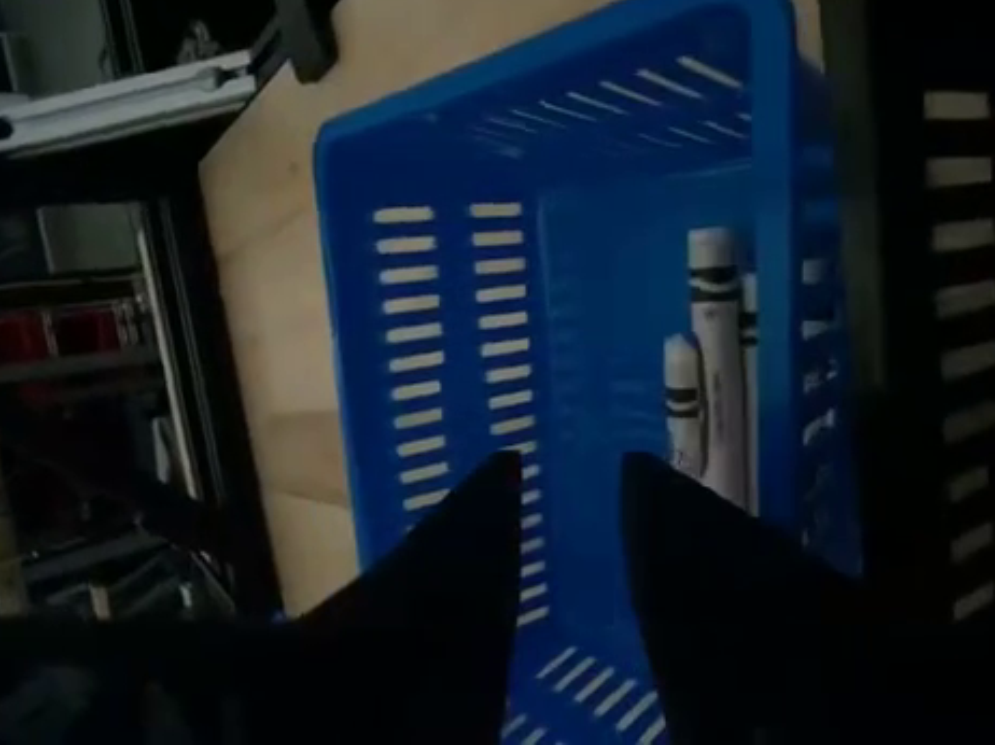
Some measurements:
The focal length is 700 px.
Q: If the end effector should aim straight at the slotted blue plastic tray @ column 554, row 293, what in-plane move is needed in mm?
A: 0 mm to the left and 10 mm up
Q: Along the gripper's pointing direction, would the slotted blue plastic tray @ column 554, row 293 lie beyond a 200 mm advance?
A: no
